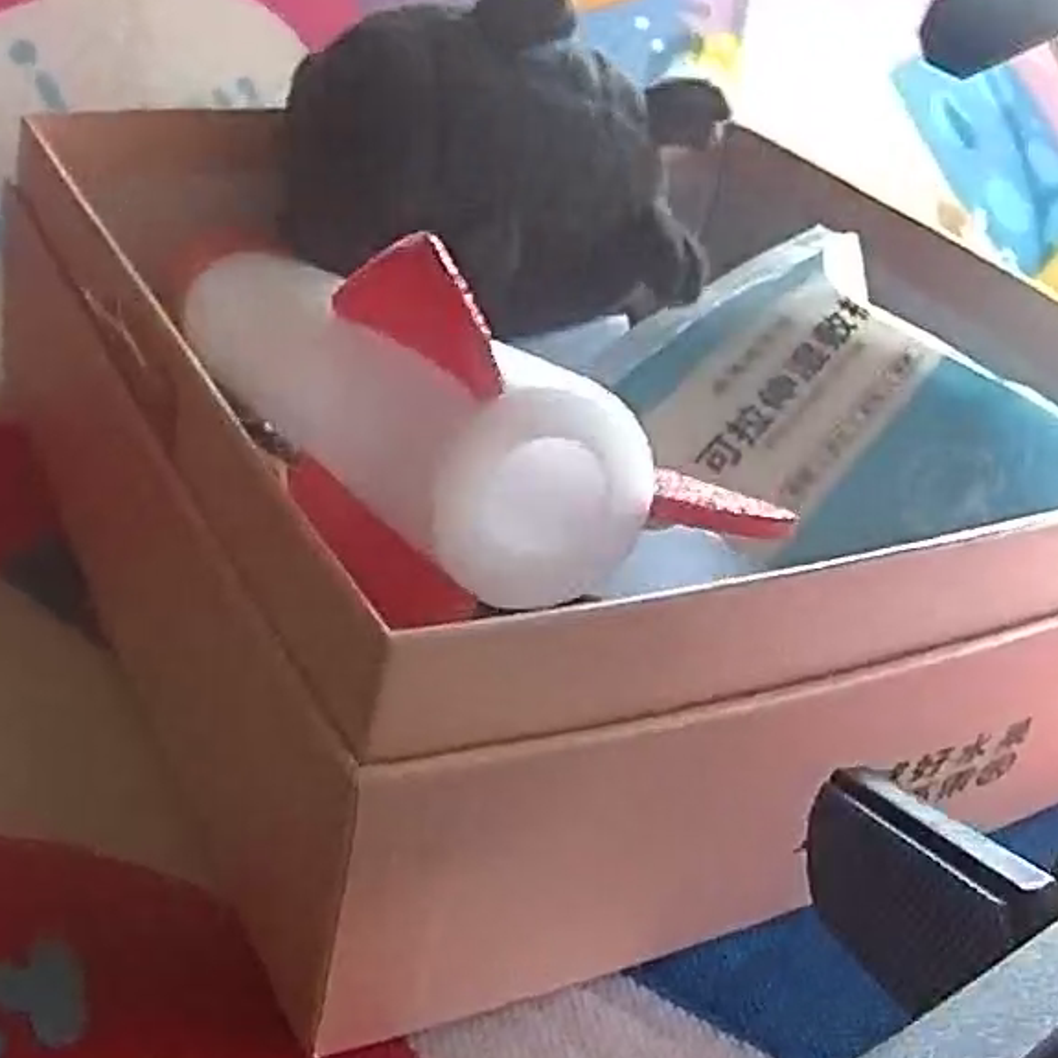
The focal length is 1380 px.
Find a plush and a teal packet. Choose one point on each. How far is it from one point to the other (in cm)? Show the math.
Plush: pixel (486, 129), depth ≈ 26.3 cm
Teal packet: pixel (782, 387), depth ≈ 23.5 cm
Gap in the image plane ≈ 7.1 cm
Depth gap = 26.3 - 23.5 = 2.8 cm
Distance = sqrt(gap in the image plane^2 + depth gap^2) = sqrt(7.1^2 + 2.8^2) = 7.6 cm
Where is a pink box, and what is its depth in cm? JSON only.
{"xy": [455, 819], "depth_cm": 15.2}
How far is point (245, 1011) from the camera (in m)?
0.176
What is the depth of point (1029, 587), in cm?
18.5
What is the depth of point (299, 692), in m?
0.158
